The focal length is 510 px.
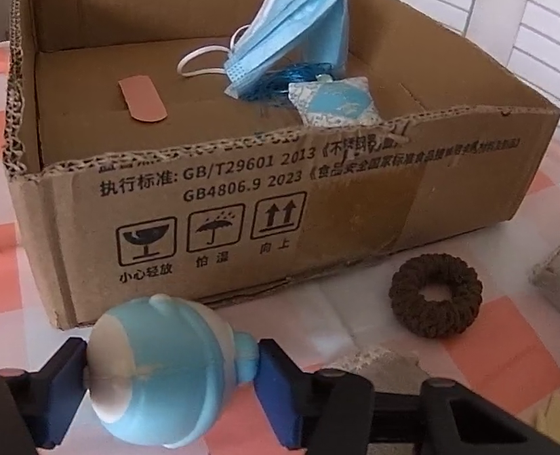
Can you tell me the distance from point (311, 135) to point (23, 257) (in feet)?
0.453

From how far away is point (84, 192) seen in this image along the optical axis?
13.9 cm

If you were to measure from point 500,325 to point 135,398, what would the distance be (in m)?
0.177

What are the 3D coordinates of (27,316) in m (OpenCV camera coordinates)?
(-0.101, 0.037, 0.185)

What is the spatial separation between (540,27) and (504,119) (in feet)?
0.944

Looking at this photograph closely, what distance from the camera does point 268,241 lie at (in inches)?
7.55

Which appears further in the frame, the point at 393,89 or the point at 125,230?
the point at 393,89

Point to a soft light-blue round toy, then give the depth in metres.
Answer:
(158, 371), 0.125 metres

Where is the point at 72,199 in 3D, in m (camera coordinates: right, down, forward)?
(-0.060, -0.008, 0.139)

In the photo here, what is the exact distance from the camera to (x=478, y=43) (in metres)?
0.456

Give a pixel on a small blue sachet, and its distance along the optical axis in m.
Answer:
(335,104), 0.262 m

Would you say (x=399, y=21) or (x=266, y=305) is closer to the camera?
(x=266, y=305)

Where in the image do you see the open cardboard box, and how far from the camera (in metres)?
(247, 195), 0.170 metres

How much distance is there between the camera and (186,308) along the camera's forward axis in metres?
0.139

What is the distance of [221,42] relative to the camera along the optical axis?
379 millimetres

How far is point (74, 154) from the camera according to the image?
0.760 ft

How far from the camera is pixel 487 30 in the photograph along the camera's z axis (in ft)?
1.453

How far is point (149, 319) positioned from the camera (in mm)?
132

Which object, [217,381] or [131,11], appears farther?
[131,11]

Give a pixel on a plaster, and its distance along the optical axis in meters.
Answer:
[142,98], 0.281 meters

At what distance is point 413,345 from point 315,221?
7.0cm
